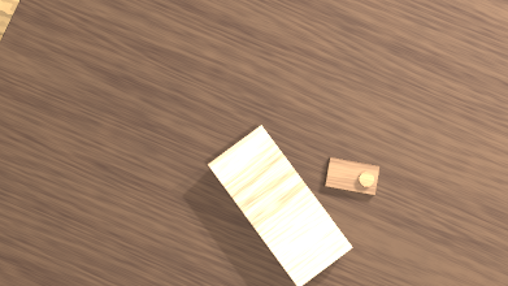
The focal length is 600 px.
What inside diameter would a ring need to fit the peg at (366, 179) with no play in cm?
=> 2.0
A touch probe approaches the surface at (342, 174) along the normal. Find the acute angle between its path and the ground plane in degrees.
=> 90
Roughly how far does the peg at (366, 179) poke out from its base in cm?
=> 0.8
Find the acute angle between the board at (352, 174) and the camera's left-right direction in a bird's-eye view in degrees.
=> 11
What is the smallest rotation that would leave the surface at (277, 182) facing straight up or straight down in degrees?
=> 0
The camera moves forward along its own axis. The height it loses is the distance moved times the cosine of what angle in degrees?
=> 7
